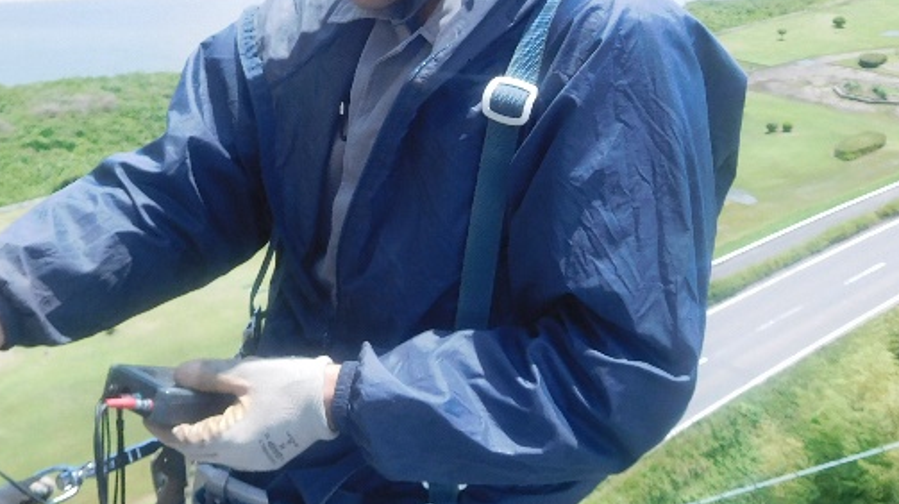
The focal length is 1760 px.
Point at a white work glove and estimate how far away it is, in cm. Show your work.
Pixel: (256, 411)
Edge pixels: (156, 433), (326, 392)
Span in the image = sqrt((326 - 156)^2 + (433 - 392)^2) = 175 px
Real span: about 14.4 cm
Depth = focal length * real span / span in the image = 1760 * 14.4 / 175 = 144.8 cm
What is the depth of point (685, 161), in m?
1.397
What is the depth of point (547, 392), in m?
1.378
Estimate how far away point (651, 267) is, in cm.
138.0
